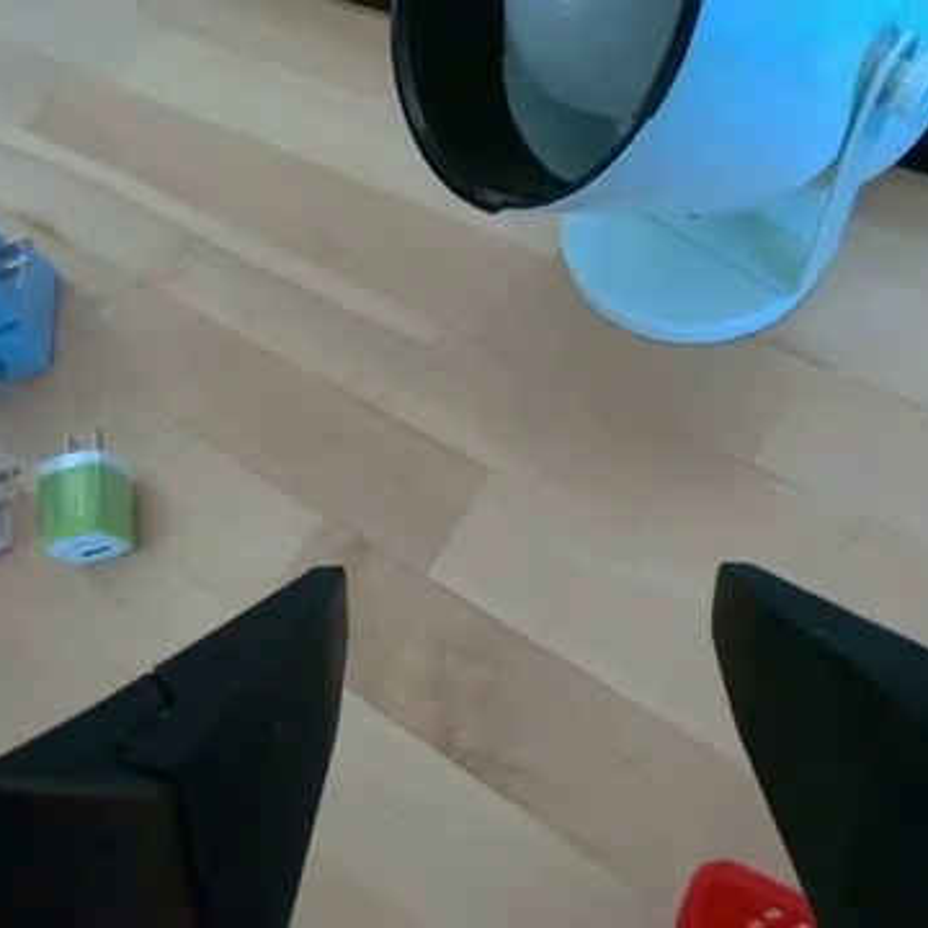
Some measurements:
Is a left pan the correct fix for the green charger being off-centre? yes
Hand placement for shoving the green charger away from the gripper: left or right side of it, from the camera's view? right
